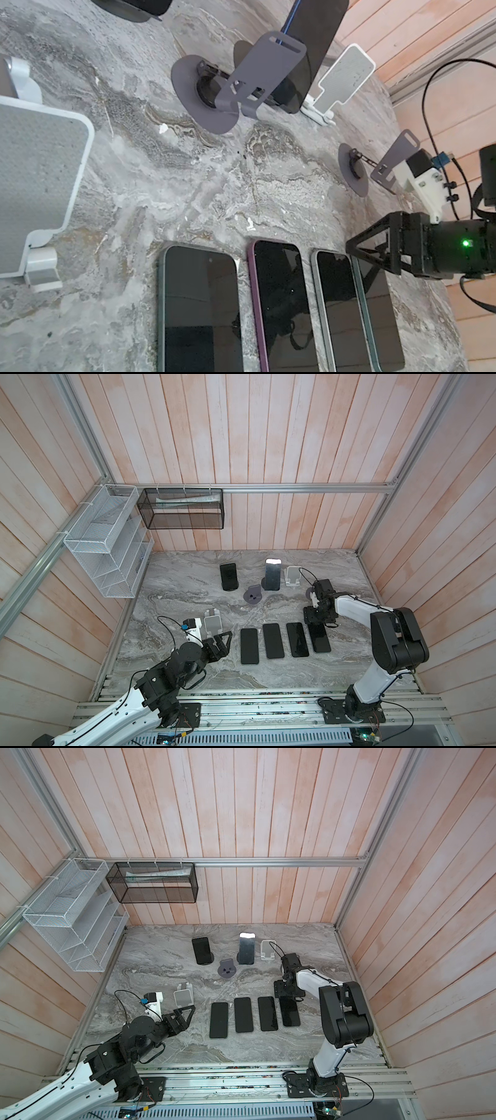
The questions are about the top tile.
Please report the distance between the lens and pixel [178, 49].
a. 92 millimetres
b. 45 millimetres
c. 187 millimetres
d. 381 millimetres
d

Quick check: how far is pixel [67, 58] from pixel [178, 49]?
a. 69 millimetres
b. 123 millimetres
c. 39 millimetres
b

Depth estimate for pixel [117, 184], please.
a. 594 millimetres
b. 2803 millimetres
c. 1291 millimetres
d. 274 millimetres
d

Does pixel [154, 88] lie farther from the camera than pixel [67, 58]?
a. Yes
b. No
a

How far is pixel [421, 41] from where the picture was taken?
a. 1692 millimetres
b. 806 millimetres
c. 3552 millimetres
b

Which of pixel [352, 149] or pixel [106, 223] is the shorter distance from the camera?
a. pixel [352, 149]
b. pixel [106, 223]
b

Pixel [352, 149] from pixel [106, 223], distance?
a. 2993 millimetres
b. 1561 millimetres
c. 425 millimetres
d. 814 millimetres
c

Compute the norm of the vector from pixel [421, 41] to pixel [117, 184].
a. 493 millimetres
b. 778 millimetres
b

